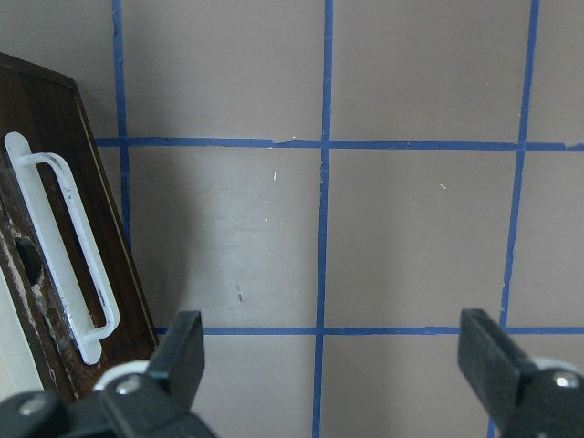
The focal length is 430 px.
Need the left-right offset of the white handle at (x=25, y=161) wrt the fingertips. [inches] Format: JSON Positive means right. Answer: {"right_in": -9.1}
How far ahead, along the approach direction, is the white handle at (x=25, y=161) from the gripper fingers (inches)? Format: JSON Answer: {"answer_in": 7.2}
